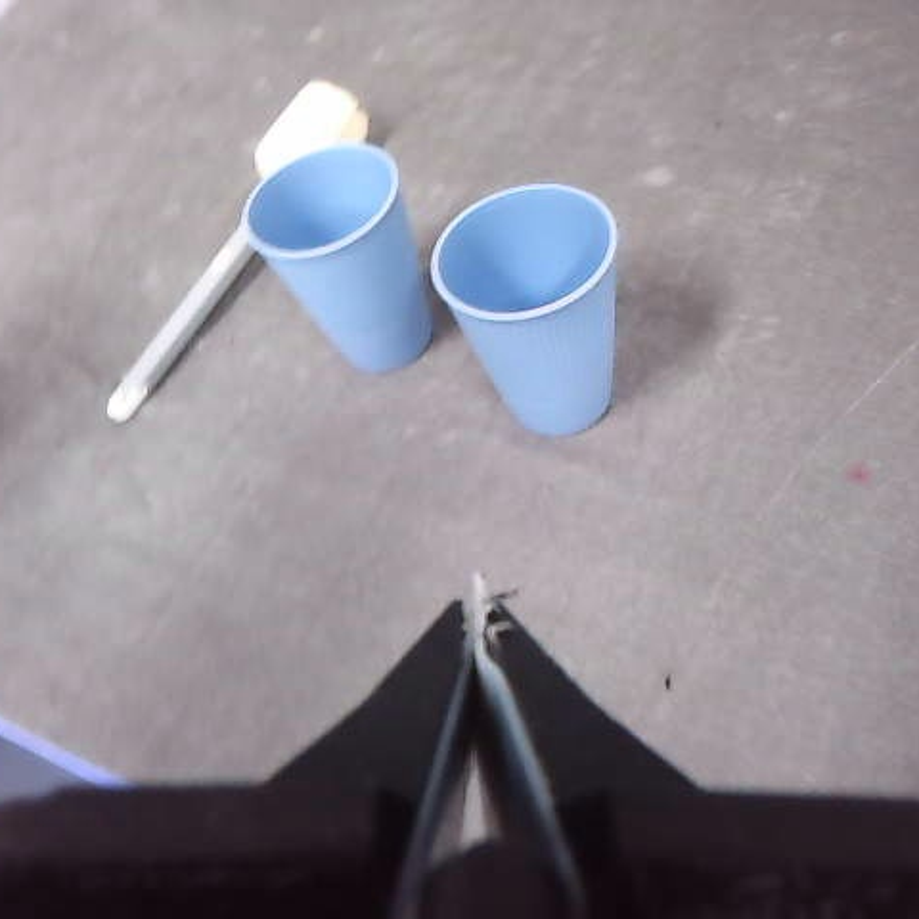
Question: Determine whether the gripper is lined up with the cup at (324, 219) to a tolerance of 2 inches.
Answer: no

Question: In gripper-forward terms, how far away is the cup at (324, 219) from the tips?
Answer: About 15.0 inches along the axis.

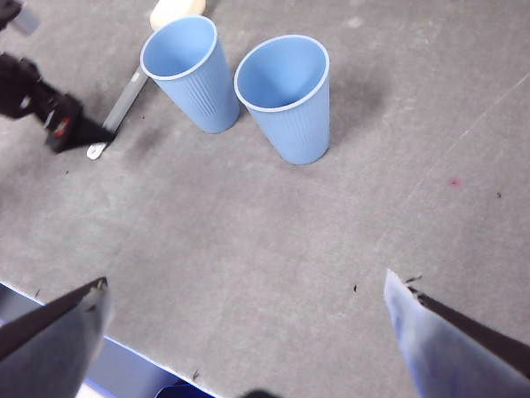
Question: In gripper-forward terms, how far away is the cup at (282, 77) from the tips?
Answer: About 11.5 inches along the axis.

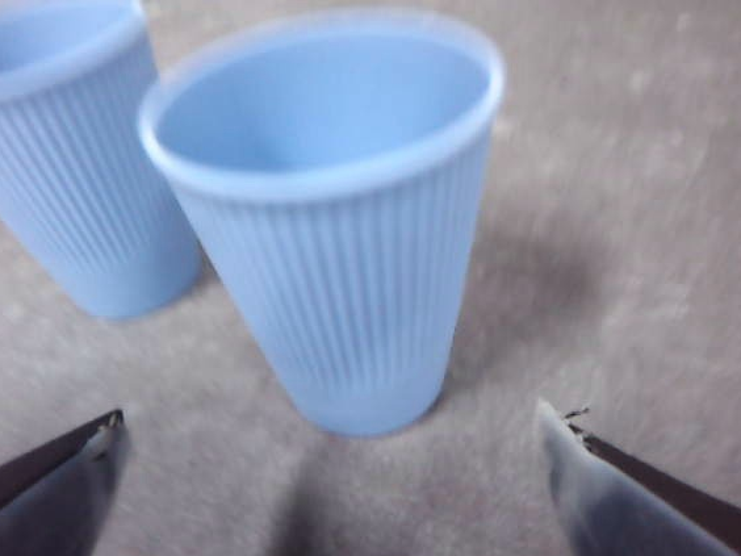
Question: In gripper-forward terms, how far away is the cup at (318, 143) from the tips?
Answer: About 2.8 inches along the axis.

